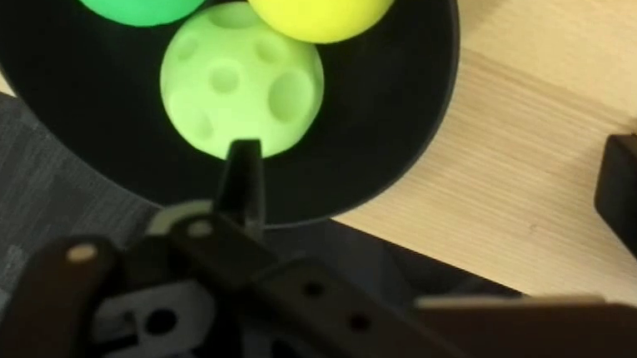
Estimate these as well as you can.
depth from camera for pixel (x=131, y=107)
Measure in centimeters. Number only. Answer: 26.9
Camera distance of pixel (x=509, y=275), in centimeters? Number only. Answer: 33.2
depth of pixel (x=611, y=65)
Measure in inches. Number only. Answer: 9.6
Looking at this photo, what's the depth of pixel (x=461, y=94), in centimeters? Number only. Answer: 26.8
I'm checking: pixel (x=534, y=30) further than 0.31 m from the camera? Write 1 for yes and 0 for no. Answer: 0
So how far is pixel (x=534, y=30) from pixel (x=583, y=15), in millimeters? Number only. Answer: 19
